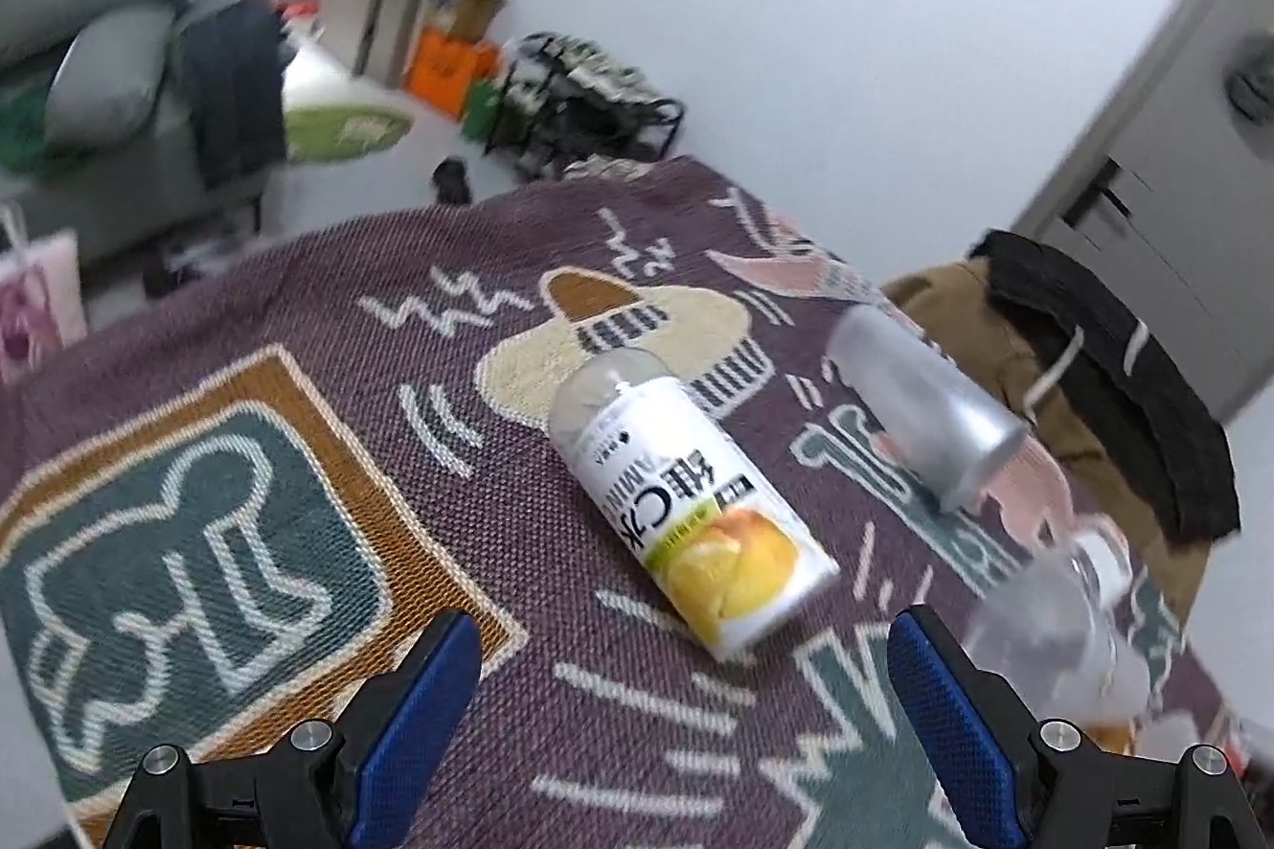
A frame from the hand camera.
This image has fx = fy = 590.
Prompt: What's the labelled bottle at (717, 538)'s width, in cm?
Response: The labelled bottle at (717, 538) is approximately 5.8 cm in width.

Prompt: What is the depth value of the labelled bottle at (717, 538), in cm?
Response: The labelled bottle at (717, 538) appears at a camera distance of 21.1 cm.

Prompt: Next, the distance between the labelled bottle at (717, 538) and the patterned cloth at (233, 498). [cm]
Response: The actual distance between the labelled bottle at (717, 538) and the patterned cloth at (233, 498) is close to 19.3 cm.

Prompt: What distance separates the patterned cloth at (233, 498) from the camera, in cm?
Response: Looking through the camera, the patterned cloth at (233, 498) is about 18.4 cm away.

